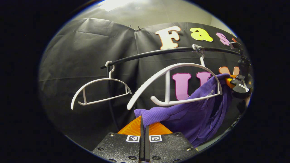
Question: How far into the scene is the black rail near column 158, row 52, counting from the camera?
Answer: 20.9 centimetres

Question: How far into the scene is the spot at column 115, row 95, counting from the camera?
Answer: 46.1 centimetres

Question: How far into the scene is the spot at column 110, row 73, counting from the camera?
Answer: 30.1 centimetres

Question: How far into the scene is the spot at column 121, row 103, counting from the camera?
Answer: 48.2 centimetres

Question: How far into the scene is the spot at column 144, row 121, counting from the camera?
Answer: 10.5 centimetres

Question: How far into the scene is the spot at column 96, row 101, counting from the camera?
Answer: 21.0 centimetres

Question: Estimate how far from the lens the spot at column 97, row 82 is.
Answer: 34.9 centimetres

